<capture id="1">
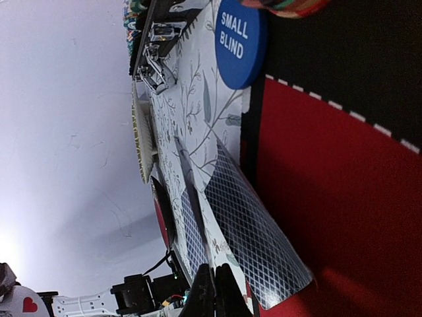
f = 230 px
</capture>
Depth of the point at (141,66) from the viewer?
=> The camera is 26.2 centimeters from the point at (141,66).
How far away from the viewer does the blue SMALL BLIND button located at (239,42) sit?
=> It's roughly 8.3 centimeters from the lens.
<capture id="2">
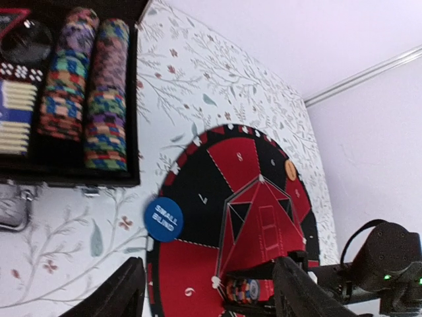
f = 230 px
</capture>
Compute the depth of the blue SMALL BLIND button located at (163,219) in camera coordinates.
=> The blue SMALL BLIND button located at (163,219) sits about 23.3 centimeters away.
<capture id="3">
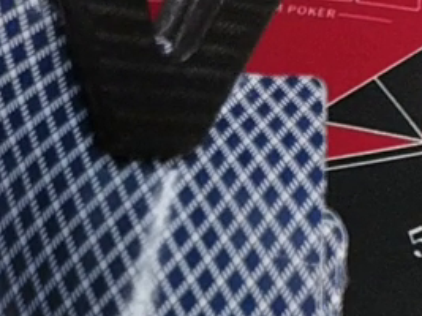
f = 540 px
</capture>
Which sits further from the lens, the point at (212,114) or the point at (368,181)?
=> The point at (368,181) sits farther back.
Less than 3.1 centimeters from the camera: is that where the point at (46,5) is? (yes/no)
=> no
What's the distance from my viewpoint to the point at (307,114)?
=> Its depth is about 8.0 centimeters.
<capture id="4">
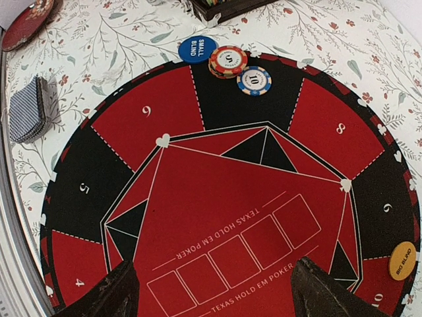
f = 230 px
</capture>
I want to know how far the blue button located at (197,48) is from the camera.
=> About 25.9 centimeters.
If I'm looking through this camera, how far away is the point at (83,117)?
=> 25.4 centimeters, roughly.
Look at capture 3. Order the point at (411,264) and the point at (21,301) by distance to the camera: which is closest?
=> The point at (21,301), by the look of it.
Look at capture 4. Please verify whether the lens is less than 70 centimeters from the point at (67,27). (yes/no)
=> yes
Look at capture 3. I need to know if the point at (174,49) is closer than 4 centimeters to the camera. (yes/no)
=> no
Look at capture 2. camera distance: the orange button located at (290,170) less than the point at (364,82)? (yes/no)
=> yes
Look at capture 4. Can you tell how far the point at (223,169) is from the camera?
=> 22.6 centimeters, roughly.
